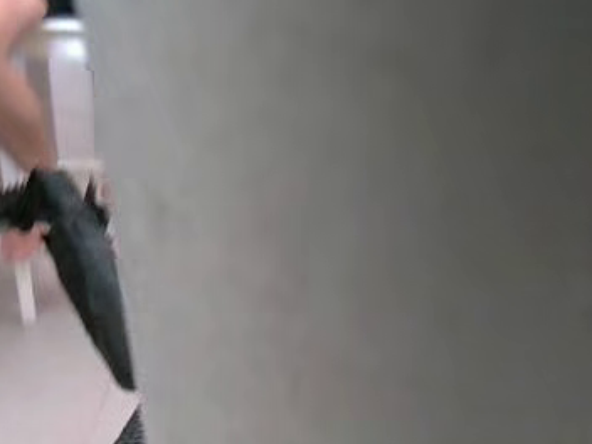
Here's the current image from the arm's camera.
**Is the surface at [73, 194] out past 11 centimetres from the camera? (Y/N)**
Y

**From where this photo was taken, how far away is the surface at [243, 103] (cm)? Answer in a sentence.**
Its depth is about 4.7 centimetres.

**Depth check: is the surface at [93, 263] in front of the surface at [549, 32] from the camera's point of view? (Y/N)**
N

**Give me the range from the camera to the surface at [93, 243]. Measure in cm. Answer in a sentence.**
The surface at [93, 243] sits about 21.1 centimetres away.

